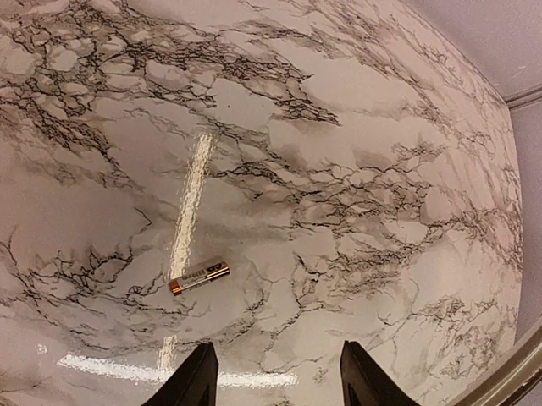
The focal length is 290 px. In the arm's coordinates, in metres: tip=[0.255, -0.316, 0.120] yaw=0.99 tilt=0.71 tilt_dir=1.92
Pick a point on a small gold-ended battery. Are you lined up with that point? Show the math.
Small gold-ended battery: pixel (218, 270)
Going straight down, the gripper lands at: (208, 303)
Offset right in the image ≈ 0.007 m
Offset up in the image ≈ 0.025 m
Image right, in the arm's axes = (cos(yaw), sin(yaw)) = (cos(0.99), sin(0.99)) = (0.549, 0.836)
Image up, in the arm's axes = (-sin(yaw), cos(yaw)) = (-0.836, 0.549)
Move = offset right * image right + offset up * image up = 0.007 * (0.549, 0.836) + 0.025 * (-0.836, 0.549) = (-0.017, 0.020) m
Goal = tip + move = (0.255, -0.316) + (-0.017, 0.020) = (0.238, -0.296) m
Distance to move = sqrt((-0.017)^2 + 0.020^2) = 0.026 m
Lined up (within 0.02 m)? 0.026 >= 0.02, so no
